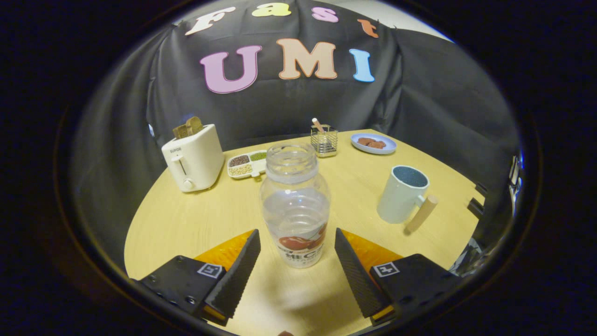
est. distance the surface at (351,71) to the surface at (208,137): 84.7 cm
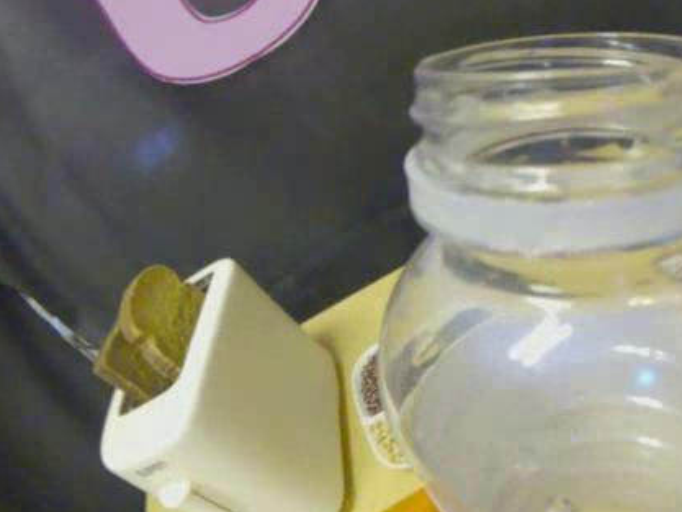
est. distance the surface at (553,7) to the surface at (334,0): 25.5 cm
